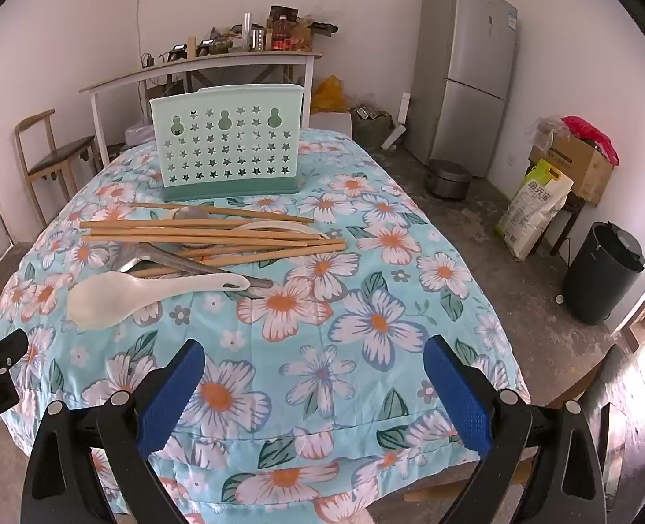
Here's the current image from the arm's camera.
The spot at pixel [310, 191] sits 0.35 metres from the camera.
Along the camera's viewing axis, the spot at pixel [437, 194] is 1.54 metres out.
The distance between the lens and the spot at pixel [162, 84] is 1.41 metres.
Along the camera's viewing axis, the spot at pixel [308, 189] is 0.36 metres out.
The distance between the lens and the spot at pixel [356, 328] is 0.20 metres.
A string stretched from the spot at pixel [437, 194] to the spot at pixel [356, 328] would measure 1.58 metres.
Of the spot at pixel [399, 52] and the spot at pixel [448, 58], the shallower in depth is the spot at pixel [448, 58].
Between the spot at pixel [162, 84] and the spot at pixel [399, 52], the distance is 1.93 metres.
